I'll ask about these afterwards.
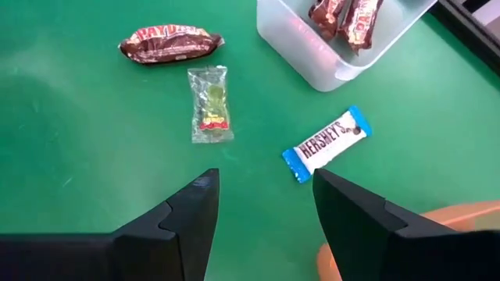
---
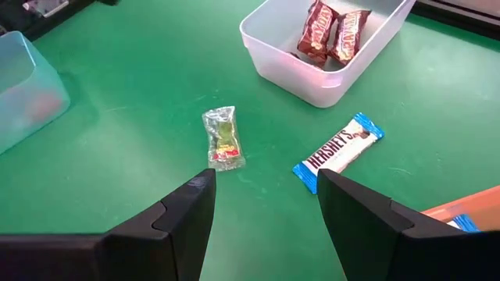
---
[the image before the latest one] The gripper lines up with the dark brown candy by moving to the left.
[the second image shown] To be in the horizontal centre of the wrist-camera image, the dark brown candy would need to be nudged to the left.
